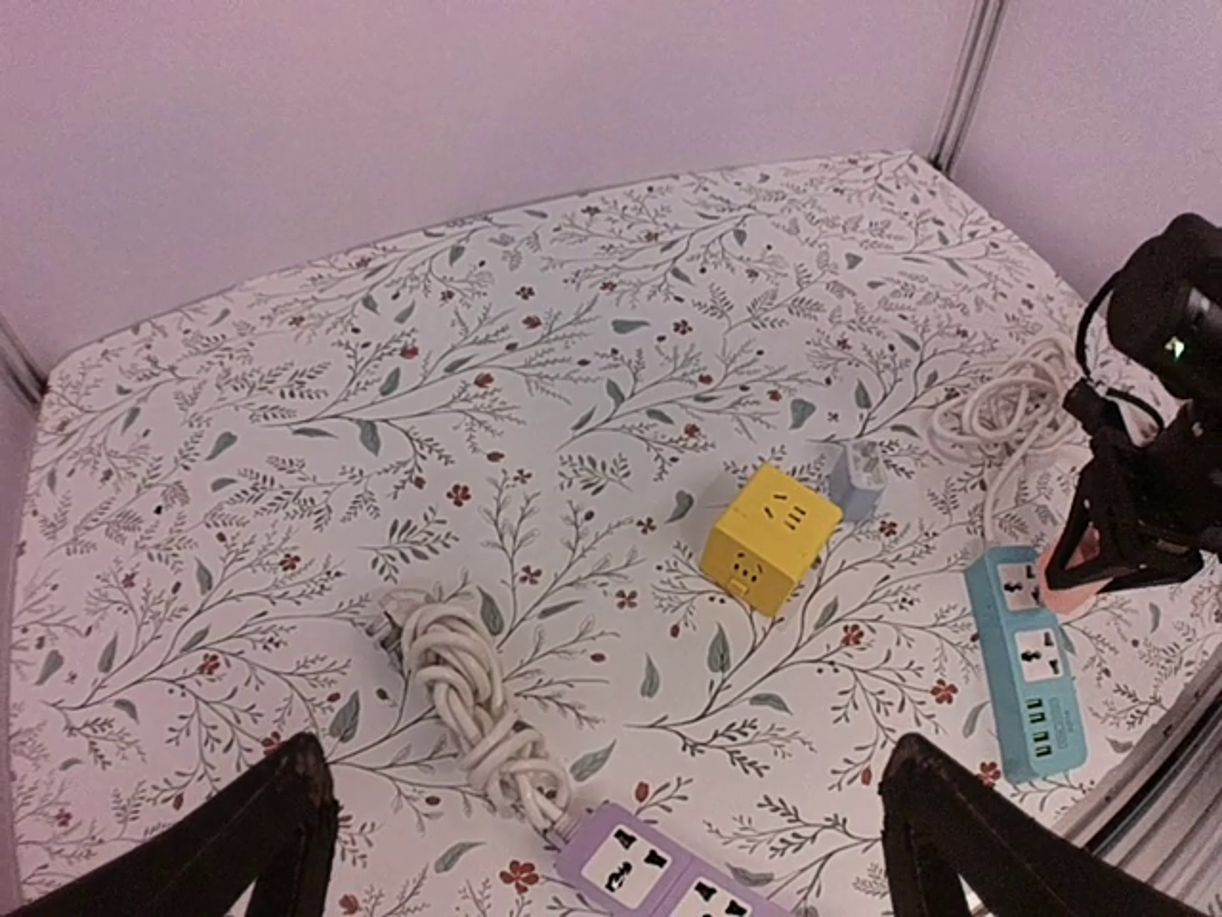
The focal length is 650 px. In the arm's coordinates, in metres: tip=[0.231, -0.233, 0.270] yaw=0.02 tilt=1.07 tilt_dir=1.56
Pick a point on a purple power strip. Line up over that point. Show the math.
Purple power strip: pixel (631, 870)
Where the gripper would land: (586, 841)
Gap right in the image ≈ 0.023 m
Gap up in the image ≈ -0.015 m
Image right, in the arm's axes = (cos(yaw), sin(yaw)) = (cos(0.02), sin(0.02)) = (1.000, 0.020)
Image up, in the arm's axes = (-sin(yaw), cos(yaw)) = (-0.020, 1.000)
Move = gap right * image right + gap up * image up = 0.023 * (1.000, 0.020) + (-0.015) * (-0.020, 1.000) = (0.023, -0.015) m
Goal = tip + move = (0.231, -0.233) + (0.023, -0.015) = (0.254, -0.248) m
Distance to move = sqrt(0.023^2 + (-0.015)^2) = 0.027 m
Lined up before moving (within 0.02 m)? 0.027 >= 0.02, so no
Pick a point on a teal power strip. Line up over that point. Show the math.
Teal power strip: pixel (1033, 692)
Where the gripper would land: (586, 841)
Gap right in the image ≈ 0.275 m
Gap up in the image ≈ 0.060 m
Image right, in the arm's axes = (cos(yaw), sin(yaw)) = (cos(0.02), sin(0.02)) = (1.000, 0.020)
Image up, in the arm's axes = (-sin(yaw), cos(yaw)) = (-0.020, 1.000)
Move = gap right * image right + gap up * image up = 0.275 * (1.000, 0.020) + 0.060 * (-0.020, 1.000) = (0.274, 0.066) m
Goal = tip + move = (0.231, -0.233) + (0.274, 0.066) = (0.505, -0.167) m
Distance to move = sqrt(0.274^2 + 0.066^2) = 0.282 m
Lined up before moving (within 0.02 m)? 0.282 >= 0.02, so no
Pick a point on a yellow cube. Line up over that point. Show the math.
Yellow cube: pixel (770, 535)
Where the gripper would land: (586, 841)
Gap right in the image ≈ 0.101 m
Gap up in the image ≈ 0.161 m
Image right, in the arm's axes = (cos(yaw), sin(yaw)) = (cos(0.02), sin(0.02)) = (1.000, 0.020)
Image up, in the arm's axes = (-sin(yaw), cos(yaw)) = (-0.020, 1.000)
Move = gap right * image right + gap up * image up = 0.101 * (1.000, 0.020) + 0.161 * (-0.020, 1.000) = (0.098, 0.163) m
Goal = tip + move = (0.231, -0.233) + (0.098, 0.163) = (0.329, -0.070) m
Distance to move = sqrt(0.098^2 + 0.163^2) = 0.190 m
Lined up before moving (within 0.02 m)? 0.190 >= 0.02, so no
